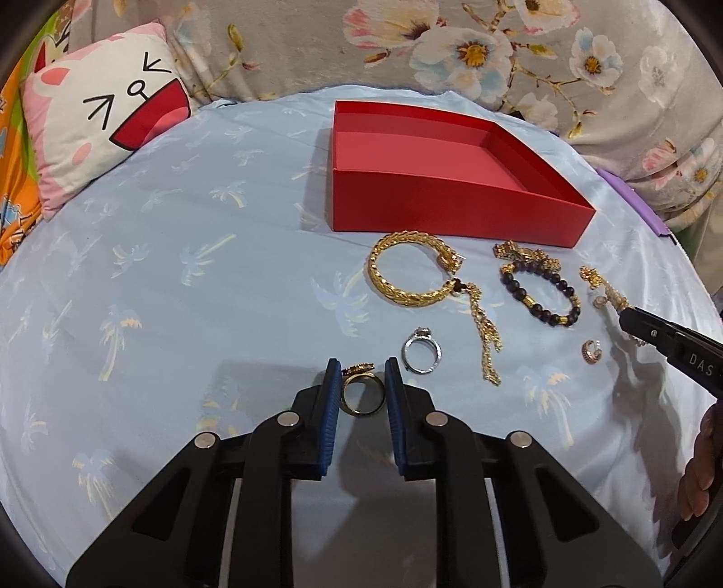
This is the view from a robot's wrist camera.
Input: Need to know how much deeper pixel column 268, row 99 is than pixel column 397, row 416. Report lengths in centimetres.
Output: 39.0
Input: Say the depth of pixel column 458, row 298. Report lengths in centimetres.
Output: 16.5
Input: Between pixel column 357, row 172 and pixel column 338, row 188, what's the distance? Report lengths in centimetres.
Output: 1.7
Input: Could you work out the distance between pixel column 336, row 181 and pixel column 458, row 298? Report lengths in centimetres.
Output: 10.5
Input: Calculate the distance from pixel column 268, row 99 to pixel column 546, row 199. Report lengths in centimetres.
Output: 57.3
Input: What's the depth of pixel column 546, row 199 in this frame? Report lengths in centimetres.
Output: 17.6
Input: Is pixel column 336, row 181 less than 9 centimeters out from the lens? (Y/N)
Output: N
